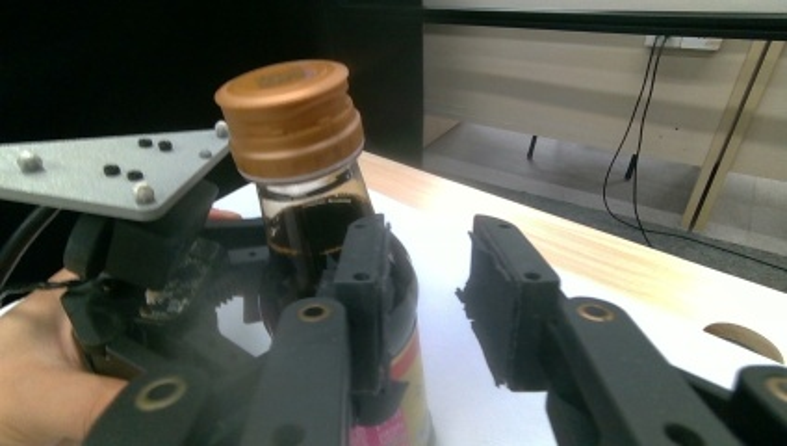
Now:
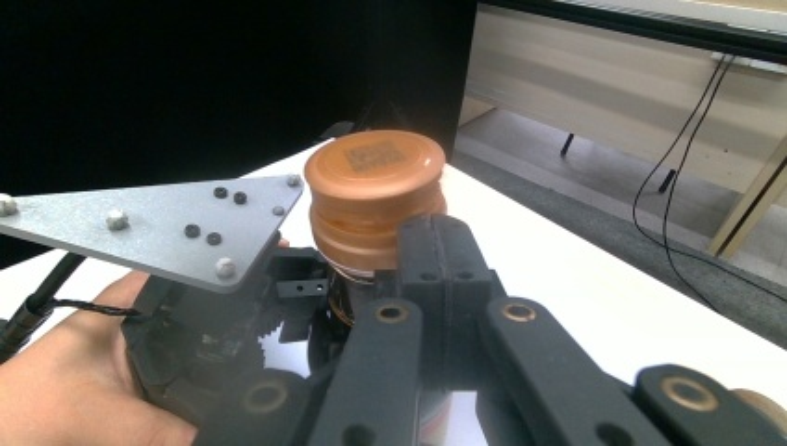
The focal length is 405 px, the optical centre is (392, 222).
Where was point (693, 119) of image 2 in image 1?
[640, 104]
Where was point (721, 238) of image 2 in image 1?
[690, 213]
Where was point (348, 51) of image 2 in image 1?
hidden
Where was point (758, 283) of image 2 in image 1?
[733, 249]
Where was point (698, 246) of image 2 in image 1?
[671, 223]
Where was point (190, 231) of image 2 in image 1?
[109, 170]
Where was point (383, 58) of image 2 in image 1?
hidden
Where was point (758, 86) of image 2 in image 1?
[691, 65]
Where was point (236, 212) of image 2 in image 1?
[161, 156]
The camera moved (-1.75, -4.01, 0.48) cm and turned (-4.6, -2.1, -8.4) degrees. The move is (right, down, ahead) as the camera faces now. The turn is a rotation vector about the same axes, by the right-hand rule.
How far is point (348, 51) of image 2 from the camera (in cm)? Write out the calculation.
Match in image 1: hidden, so can't triangulate
Depth by eye ≈ 118.5 cm
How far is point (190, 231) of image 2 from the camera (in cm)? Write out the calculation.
Match in image 1: (109, 170)
Lens distortion: small
With the camera's turn undone = (109, 170) rotated by (4.6, 2.1, 8.4) degrees = (139, 99)
Disparity in y = 99 - 231 = -132 px
Pixels from centre = 99 - 222 = -123 px
Depth = (focal length * move down - pixels from centre * move ahead) / disparity = (405 * (-4.01) - (-123) * 0.48) / (-132) = (-1624.05 - (-59.04)) / (-132) = -1565.01 / (-132) = 11.9 cm
